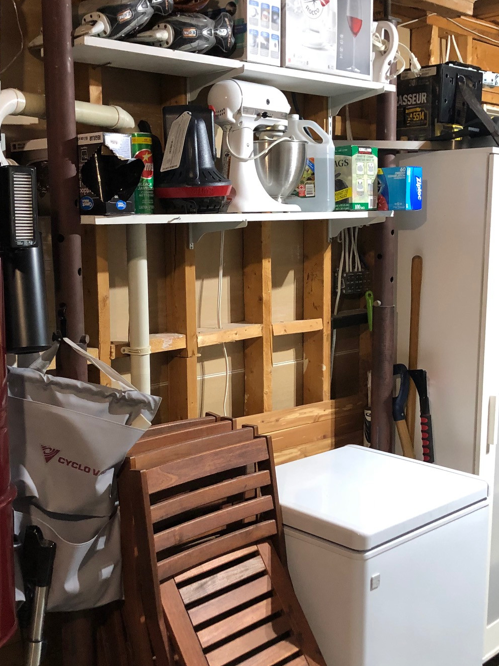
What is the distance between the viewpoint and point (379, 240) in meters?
2.74

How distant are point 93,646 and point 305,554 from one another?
582 millimetres

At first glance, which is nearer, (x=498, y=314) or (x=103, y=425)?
(x=103, y=425)

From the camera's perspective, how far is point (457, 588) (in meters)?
2.19

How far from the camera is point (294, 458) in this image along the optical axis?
2667 millimetres

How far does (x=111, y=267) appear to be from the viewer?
215 cm

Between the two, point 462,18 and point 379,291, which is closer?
point 379,291

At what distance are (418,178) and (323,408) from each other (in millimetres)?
853

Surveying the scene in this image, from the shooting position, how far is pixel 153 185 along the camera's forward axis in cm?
195

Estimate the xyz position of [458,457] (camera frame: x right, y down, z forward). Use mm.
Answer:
(721, 431, 2685)

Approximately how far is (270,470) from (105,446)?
0.55 metres

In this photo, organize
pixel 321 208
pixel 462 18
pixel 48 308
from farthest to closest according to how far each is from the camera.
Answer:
pixel 462 18 > pixel 321 208 > pixel 48 308

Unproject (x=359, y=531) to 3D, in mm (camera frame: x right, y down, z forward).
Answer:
(271, 488, 1903)

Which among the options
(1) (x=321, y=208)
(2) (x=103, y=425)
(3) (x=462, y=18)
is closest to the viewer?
(2) (x=103, y=425)

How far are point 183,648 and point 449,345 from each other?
1.45 m

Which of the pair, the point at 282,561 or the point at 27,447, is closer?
the point at 27,447

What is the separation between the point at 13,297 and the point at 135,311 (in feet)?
1.81

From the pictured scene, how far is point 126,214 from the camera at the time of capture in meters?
1.84

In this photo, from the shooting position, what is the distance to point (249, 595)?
6.26 feet

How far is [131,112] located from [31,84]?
0.32 meters

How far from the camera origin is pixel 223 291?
249 centimetres

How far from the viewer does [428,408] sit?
275cm

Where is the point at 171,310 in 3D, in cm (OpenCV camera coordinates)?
(-23, -7, 229)
